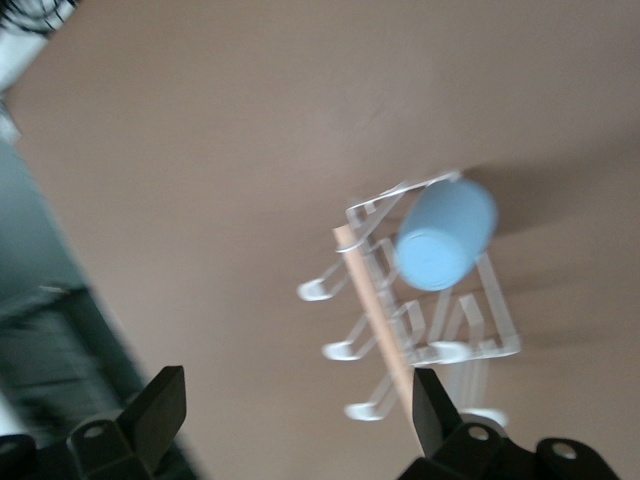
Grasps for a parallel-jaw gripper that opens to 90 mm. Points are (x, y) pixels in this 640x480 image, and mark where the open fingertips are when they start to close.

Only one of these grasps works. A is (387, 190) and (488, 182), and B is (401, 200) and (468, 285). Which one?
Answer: B

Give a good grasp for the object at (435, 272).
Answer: [[391, 218], [490, 261]]

